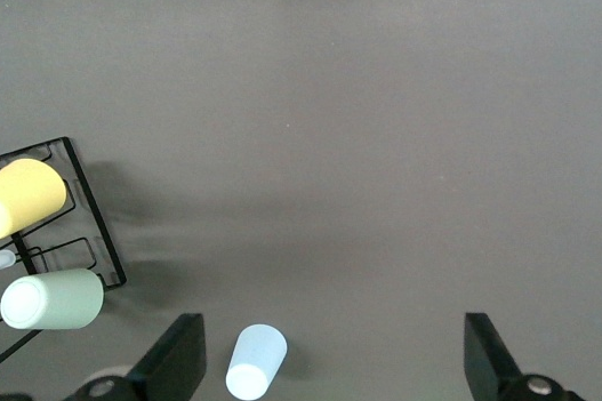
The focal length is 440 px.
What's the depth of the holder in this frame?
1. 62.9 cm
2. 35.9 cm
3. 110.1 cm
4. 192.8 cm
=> 1. 62.9 cm
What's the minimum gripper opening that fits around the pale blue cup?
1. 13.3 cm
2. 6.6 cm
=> 2. 6.6 cm
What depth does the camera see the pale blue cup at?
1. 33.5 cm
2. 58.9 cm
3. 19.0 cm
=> 2. 58.9 cm
